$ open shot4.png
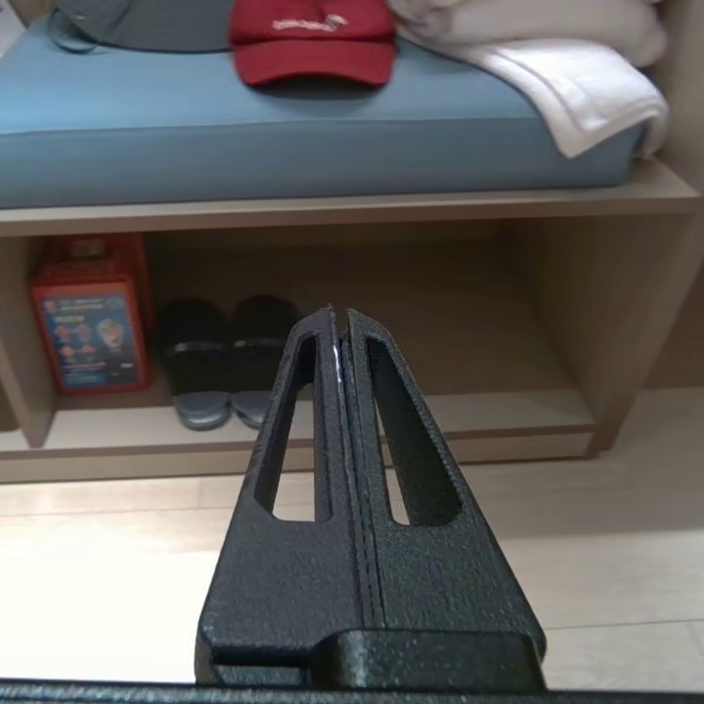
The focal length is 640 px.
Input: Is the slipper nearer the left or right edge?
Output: left
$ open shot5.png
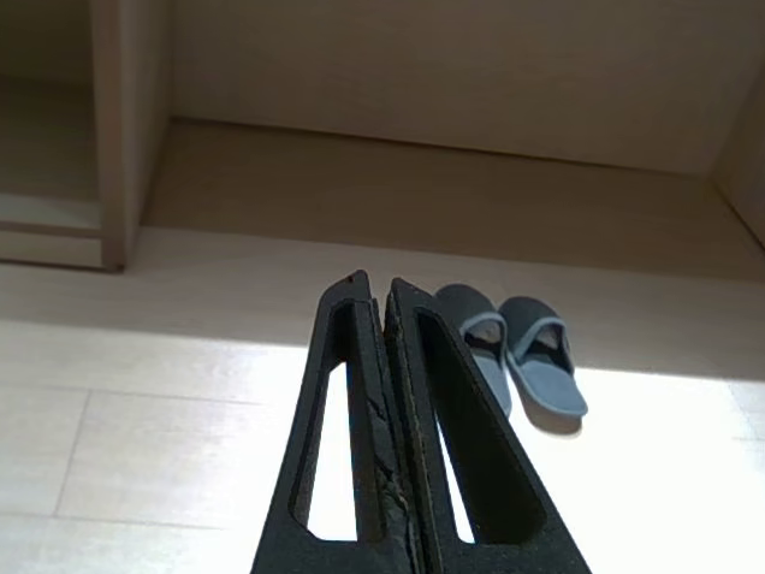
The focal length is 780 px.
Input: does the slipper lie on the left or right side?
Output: right
